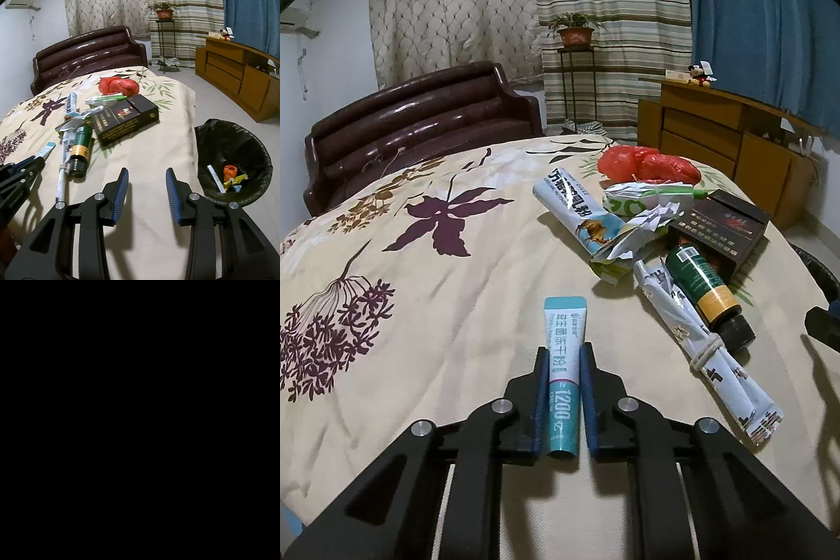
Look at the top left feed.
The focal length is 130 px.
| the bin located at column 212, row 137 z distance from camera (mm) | 333 |
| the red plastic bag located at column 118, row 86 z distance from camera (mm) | 224 |
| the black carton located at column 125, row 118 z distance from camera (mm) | 166 |
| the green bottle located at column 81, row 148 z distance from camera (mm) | 148 |
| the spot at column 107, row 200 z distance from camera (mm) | 74 |
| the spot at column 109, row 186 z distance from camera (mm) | 89 |
